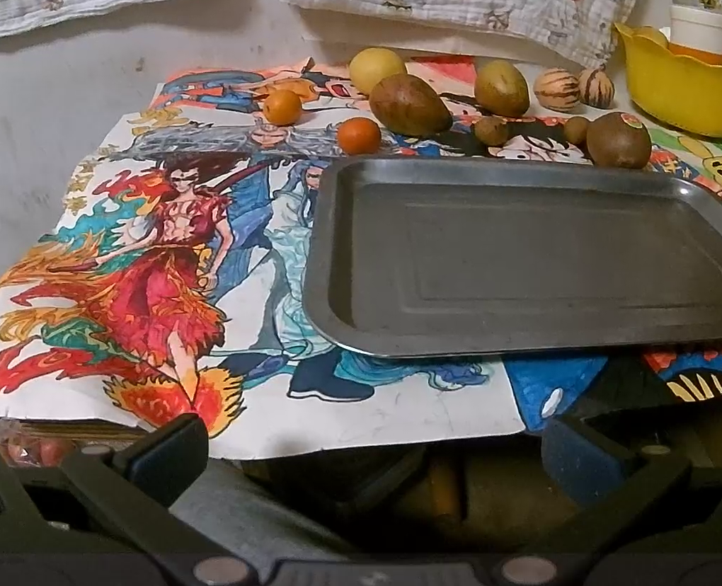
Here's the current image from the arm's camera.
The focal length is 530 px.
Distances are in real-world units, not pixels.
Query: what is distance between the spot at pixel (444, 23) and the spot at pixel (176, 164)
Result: Around 0.375 metres
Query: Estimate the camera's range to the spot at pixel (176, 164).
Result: Around 0.353 metres
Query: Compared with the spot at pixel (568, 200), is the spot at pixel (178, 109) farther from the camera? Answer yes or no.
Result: Yes
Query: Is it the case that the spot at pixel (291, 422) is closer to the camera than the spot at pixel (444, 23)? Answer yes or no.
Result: Yes
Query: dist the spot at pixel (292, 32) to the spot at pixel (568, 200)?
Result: Around 0.403 metres
